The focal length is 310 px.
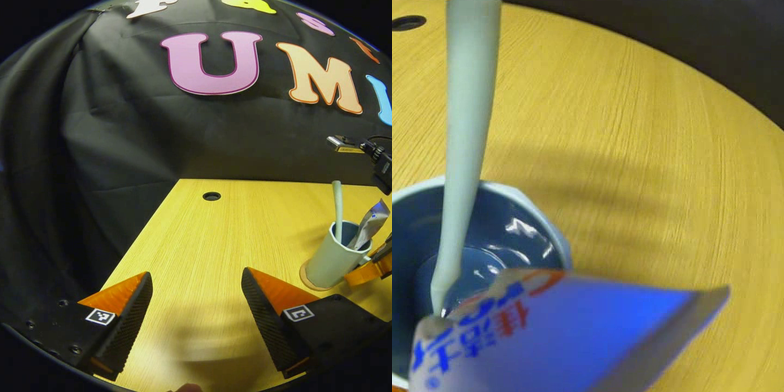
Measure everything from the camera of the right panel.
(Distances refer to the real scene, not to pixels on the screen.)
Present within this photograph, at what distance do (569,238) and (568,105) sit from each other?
0.440ft

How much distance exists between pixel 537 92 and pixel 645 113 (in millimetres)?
108

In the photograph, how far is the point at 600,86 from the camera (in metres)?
0.283

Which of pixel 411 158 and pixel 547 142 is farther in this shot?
pixel 547 142

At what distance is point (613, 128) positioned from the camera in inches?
10.27

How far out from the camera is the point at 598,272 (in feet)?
0.653

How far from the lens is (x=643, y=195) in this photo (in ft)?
0.787

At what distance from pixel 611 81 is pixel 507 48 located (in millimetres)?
111

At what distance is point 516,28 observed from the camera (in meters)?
0.295

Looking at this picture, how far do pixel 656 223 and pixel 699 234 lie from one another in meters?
0.050

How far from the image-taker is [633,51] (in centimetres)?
34.3

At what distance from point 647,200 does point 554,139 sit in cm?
9.0

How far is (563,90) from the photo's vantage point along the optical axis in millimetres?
262

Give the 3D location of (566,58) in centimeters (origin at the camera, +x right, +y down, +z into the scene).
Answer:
(-0.7, -16.4, 28.9)

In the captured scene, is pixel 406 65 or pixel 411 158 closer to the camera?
pixel 411 158

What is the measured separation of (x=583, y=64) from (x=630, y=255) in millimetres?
220

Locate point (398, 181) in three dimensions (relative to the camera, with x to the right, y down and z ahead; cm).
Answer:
(-12.6, -1.5, 17.2)

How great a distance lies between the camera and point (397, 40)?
0.237 metres

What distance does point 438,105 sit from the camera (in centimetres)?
21.1

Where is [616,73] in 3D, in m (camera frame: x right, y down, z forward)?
(0.045, -0.149, 0.303)
